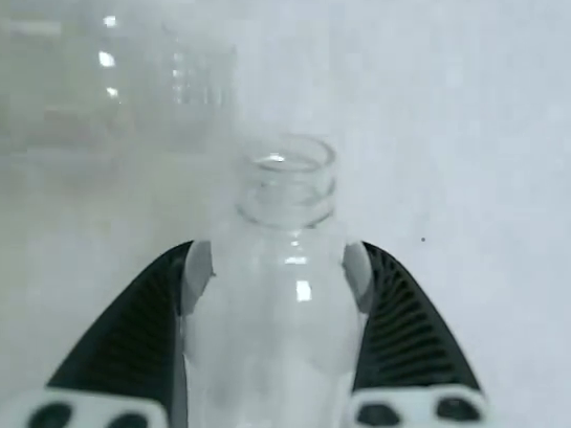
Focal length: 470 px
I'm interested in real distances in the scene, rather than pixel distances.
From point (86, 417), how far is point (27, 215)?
10.1 centimeters
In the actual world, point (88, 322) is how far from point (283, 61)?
10.9 centimeters
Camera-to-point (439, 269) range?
15.7 centimeters
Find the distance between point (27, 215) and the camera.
15.3 centimeters
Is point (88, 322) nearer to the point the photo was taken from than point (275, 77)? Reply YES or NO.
NO
